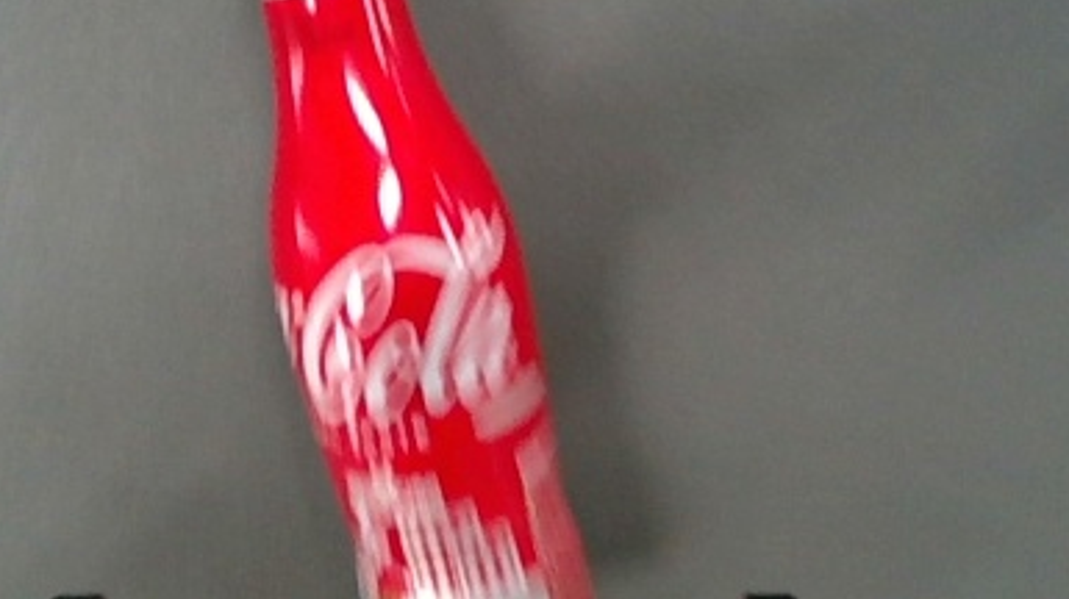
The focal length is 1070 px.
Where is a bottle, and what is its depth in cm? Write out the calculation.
Pixel: (398, 273)
Endpoints: (286, 338), (525, 285)
Size in the image = √((525 − 286)² + (338 − 285)²) = 245 px
Real size ≈ 4.7 cm
Depth = focal length × real size ÷ size in the image = 1070 × 4.7 ÷ 245 = 20.5 cm
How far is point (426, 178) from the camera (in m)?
0.194
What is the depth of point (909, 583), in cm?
26.4
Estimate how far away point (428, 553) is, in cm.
21.1
